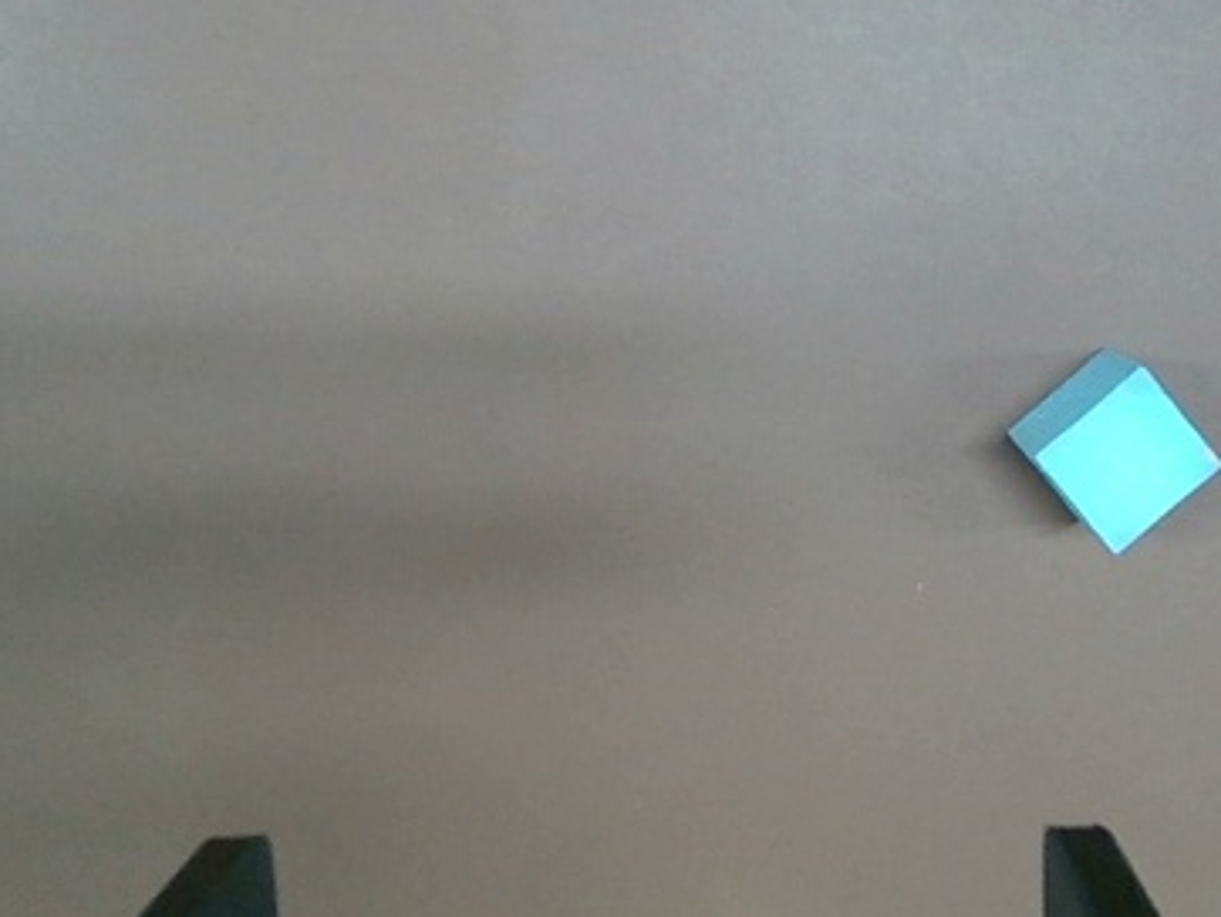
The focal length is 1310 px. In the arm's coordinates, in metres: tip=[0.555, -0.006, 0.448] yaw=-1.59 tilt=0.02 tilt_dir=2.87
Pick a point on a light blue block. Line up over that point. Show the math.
Light blue block: at (1104, 436)
Going straight down, the gripper lands at: (722, 367)
Offset right in the picture: about 0.164 m
Offset up in the picture: about -0.025 m
Picture right, in the arm's axes = (cos(yaw), sin(yaw)) = (cos(-1.59), sin(-1.59)) = (-0.019, -1.000)
Picture up, in the arm's axes = (-sin(yaw), cos(yaw)) = (1.000, -0.019)
Move = offset right * picture right + offset up * picture up = 0.164 * (-0.019, -1.000) + (-0.025) * (1.000, -0.019) = (-0.028, -0.164) m
New position = tip + move = (0.555, -0.006) + (-0.028, -0.164) = (0.527, -0.170) m
Distance to move = sqrt((-0.028)^2 + (-0.164)^2) = 0.166 m
Lined up to begin with (within 0.02 m)? 0.166 >= 0.02, so no
